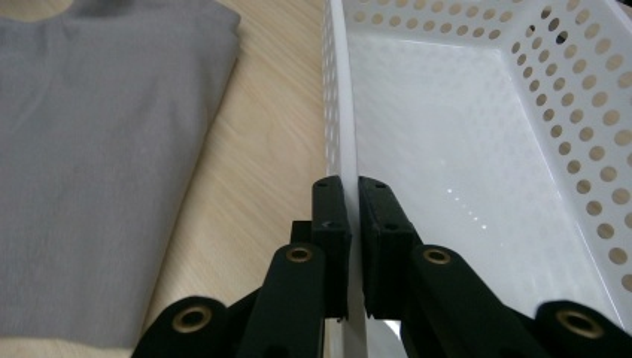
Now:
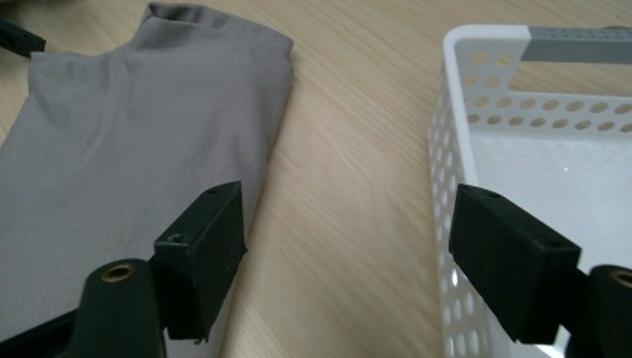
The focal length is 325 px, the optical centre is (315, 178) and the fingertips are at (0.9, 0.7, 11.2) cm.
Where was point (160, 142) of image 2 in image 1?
[95, 105]
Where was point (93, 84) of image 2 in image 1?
[28, 50]
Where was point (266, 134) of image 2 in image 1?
[206, 101]
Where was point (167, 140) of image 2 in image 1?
[103, 104]
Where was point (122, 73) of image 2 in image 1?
[60, 40]
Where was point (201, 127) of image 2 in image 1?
[139, 91]
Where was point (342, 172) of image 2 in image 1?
[283, 139]
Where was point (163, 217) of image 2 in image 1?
[93, 174]
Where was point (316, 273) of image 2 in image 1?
[251, 231]
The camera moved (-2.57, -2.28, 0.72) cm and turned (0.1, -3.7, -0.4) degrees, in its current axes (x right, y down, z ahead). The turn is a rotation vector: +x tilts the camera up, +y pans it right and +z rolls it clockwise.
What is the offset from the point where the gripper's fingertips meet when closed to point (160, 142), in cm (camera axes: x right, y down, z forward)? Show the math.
In image 1: (95, 105)
Lens distortion: small
Corrected for the turn = (95, 105) rotated by (-0.1, 3.7, 0.4) degrees = (125, 107)
Shift in x = 125 - 160 = -35 px
Pixels from centre = 125 - 315 = -190 px
Depth = (focal length * move right - pixels from centre * move ahead) / shift = (325 * (-2.57) - (-190) * 0.72) / (-35) = (-835.25 - (-136.8)) / (-35) = -698.45 / (-35) = 20.0 cm
Right of the camera = (x - centre x) * depth / focal length = (160 - 315) * 20.0 / 325 = -9.5 cm
Down from the camera = (y - centre y) * depth / focal length = (142 - 178) * 20.0 / 325 = -2.2 cm
From the fingertips = (right, down, depth) - fingertips = (-9.5, -2.2, 20.0) - (0.9, 0.7, 11.2) = (-10.4, -2.9, 8.8) cm
Would the fingertips close on that exact spot? no
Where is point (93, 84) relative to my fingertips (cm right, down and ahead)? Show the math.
In image 1: (28, 50)
Lens distortion: small
Corrected for the turn = (28, 50) rotated by (-0.1, 3.7, 0.4) degrees = (64, 55)
Shift in x = 64 - 93 = -29 px
Pixels from centre = 64 - 315 = -251 px
Depth = (focal length * move right - pixels from centre * move ahead) / shift = (325 * (-2.57) - (-251) * 0.72) / (-29) = (-835.25 - (-180.72)) / (-29) = -654.53 / (-29) = 22.6 cm
Right of the camera ~ -15.6 cm
Down from the camera ~ -6.6 cm
From the fingertips = (right, down, depth) - fingertips = (-15.6, -6.6, 22.6) - (0.9, 0.7, 11.2) = (-16.5, -7.3, 11.4) cm
Would the fingertips close on that exact spot? no
